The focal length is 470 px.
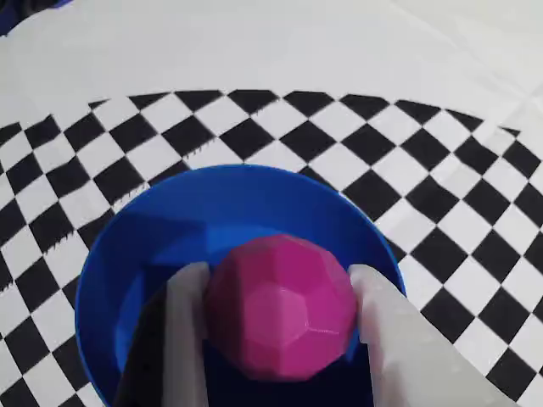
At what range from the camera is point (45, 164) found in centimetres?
20.0

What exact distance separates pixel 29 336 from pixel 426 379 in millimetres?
159

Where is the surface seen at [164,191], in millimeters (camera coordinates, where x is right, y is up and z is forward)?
(-47, 3, 152)

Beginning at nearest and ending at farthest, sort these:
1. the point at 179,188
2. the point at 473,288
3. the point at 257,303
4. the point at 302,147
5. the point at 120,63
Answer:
the point at 257,303
the point at 179,188
the point at 473,288
the point at 302,147
the point at 120,63

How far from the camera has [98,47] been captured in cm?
25.1

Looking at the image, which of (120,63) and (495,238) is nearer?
(495,238)

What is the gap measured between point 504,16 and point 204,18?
22.2 cm

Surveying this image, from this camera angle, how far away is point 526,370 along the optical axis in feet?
0.522

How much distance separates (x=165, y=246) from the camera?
0.574 feet

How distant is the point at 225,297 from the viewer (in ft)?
0.336

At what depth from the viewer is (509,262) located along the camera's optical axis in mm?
187

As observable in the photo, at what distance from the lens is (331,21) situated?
27.2 centimetres

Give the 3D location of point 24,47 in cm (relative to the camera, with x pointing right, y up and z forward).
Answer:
(-20.1, 11.0, 25.5)

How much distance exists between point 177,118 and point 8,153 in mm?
101

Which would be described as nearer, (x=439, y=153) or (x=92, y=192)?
(x=92, y=192)

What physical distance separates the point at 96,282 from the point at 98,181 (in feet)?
0.244

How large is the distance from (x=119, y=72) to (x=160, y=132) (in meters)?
0.059

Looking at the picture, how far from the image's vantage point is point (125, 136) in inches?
8.34

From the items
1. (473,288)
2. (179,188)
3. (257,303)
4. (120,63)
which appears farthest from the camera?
(120,63)

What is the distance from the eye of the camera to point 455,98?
24.1cm

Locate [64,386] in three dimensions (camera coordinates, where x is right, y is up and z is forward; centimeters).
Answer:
(-9.4, -7.3, 14.3)

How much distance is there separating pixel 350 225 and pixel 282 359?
6.8 cm

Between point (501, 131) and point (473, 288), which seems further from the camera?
point (501, 131)
